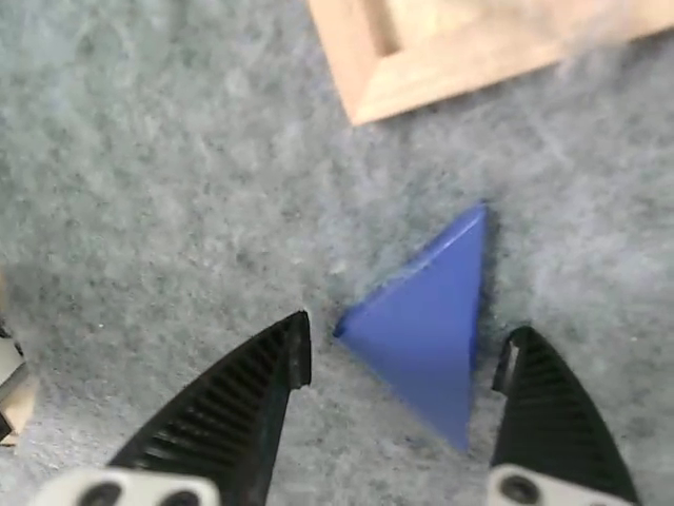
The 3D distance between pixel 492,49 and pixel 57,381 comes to 18.0 cm.
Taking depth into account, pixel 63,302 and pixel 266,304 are 7.2 cm apart.
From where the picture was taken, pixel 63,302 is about 15.4 cm away.
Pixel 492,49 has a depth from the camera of 8.3 cm.
